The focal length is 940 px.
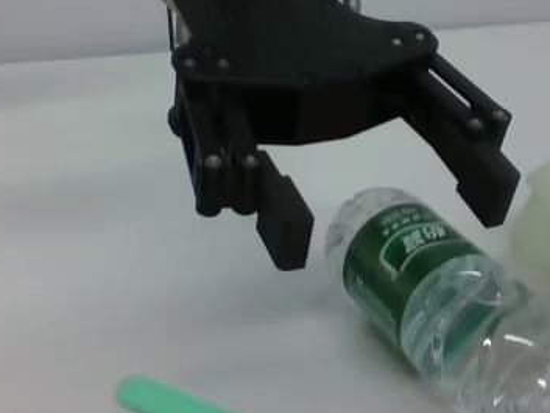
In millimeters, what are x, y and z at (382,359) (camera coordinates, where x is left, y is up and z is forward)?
(-51, -72, 448)

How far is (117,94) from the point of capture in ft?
2.456

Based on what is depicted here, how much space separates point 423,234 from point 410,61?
5.36 inches

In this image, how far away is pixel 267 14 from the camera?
12.66 inches

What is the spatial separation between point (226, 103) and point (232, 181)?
1.16 inches

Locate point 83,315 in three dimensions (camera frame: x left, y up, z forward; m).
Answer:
(0.096, -0.055, 0.486)

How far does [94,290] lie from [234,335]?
87 millimetres

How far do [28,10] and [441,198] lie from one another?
41.6cm

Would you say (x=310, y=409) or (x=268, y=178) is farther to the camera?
(x=310, y=409)

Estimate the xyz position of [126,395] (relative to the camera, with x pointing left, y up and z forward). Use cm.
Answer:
(6.4, -8.2, 42.2)

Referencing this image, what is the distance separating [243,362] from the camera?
17.71 inches

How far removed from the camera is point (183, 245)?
0.545 metres

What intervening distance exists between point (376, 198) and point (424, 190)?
0.139m

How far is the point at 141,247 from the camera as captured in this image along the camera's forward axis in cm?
54.4

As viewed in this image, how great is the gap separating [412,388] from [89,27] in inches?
20.18

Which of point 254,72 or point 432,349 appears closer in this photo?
point 254,72

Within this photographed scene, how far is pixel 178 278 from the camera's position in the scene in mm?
513

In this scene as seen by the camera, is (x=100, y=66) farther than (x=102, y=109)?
Yes

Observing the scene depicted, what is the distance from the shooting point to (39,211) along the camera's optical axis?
22.95 inches

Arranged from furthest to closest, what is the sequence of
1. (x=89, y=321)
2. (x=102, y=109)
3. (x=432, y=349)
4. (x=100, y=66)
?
(x=100, y=66)
(x=102, y=109)
(x=89, y=321)
(x=432, y=349)

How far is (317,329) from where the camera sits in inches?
18.54

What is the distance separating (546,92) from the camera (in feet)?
2.422

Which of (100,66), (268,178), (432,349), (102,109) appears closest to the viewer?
(268,178)
